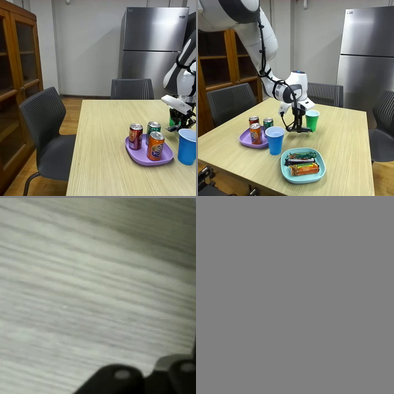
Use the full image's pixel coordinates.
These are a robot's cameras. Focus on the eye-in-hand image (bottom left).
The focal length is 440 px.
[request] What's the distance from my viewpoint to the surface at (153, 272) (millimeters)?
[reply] 189
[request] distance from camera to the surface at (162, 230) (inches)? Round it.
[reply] 7
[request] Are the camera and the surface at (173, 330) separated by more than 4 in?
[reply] Yes
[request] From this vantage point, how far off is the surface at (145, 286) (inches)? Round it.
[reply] 8
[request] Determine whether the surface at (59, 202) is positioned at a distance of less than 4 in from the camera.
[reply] No
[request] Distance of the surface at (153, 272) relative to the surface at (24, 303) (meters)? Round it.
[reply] 0.06
